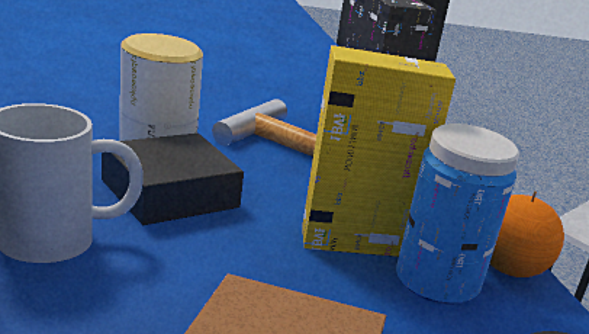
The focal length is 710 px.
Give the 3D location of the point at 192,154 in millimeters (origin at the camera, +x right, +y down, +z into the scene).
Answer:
(-91, -10, 681)

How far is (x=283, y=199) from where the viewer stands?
70.9 cm

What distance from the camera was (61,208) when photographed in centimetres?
55.4

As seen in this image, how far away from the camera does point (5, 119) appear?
1.863 feet

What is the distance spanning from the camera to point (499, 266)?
614 mm

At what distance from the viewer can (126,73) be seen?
27.97 inches

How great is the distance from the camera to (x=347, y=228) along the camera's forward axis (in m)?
0.62

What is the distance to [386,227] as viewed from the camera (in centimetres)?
62.4

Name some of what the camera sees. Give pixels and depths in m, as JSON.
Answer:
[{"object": "box", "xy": [372, 148], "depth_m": 0.591}, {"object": "can", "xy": [158, 86], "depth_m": 0.703}, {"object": "mug", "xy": [50, 180], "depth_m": 0.540}]

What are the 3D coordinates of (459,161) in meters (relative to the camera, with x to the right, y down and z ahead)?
(0.124, -0.005, 0.526)

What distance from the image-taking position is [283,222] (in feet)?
2.19

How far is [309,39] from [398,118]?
26.71 inches
